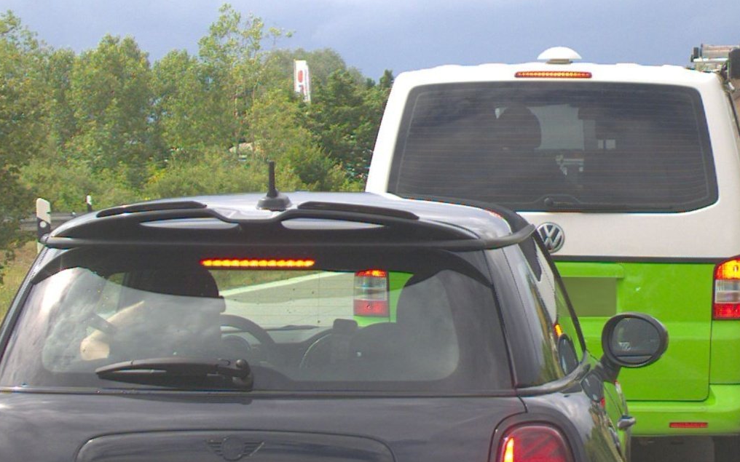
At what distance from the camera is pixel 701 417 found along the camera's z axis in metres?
10.7

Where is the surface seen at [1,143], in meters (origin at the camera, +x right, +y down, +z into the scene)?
(-4.98, -1.18, 33.92)

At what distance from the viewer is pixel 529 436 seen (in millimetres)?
5233

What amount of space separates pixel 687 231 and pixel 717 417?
0.80 m

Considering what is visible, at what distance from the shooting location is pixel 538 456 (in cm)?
529

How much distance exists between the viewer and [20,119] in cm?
3372

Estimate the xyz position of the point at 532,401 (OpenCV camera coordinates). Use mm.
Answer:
(344, 360, 5302)

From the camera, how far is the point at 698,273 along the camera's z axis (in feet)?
35.2

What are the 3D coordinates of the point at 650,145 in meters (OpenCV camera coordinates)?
(1.47, -0.45, 13.07)

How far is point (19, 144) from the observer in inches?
1359

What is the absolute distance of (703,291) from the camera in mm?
10715

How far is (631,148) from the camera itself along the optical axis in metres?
10.7

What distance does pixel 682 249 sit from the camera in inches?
423
